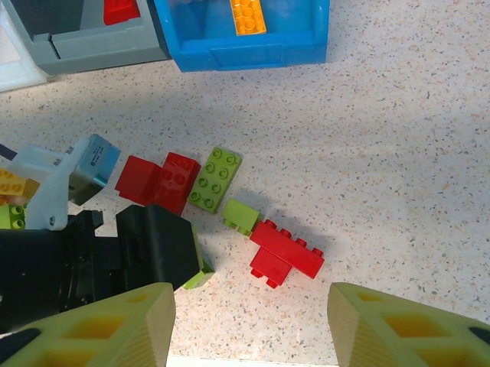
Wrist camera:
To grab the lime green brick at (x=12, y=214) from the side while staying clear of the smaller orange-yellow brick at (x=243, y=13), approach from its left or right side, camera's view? Left.
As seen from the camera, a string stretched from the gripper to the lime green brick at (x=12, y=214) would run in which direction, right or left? Left.
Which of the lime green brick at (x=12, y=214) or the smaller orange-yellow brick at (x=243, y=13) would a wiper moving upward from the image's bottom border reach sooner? The lime green brick.
